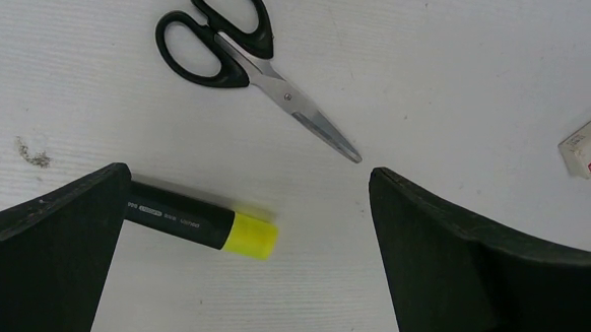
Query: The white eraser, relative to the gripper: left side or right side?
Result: Right, that's it.
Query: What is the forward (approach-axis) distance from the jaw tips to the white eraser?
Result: 9.5 cm along the approach axis.
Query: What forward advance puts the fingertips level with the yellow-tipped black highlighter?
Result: 2.8 cm along the approach axis.
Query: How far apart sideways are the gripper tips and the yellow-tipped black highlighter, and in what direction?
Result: About 2.2 cm left.
